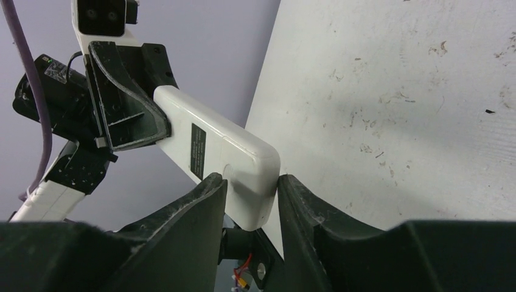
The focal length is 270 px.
[request] How far ahead of your fingertips is the black label, counting only the way the gripper faces? Answer in m. Number only.
[reply] 0.028
[request] What's the remaining forward stroke to the remote? Answer in m. Number only.
[reply] 0.023
[request] sideways move needed to align with the black label? Answer in m. Number only. Count left as positive.
[reply] 0.035
[request] Follow the gripper's pointing line: does it get within 0.037 m of the remote?
[reply] Yes.
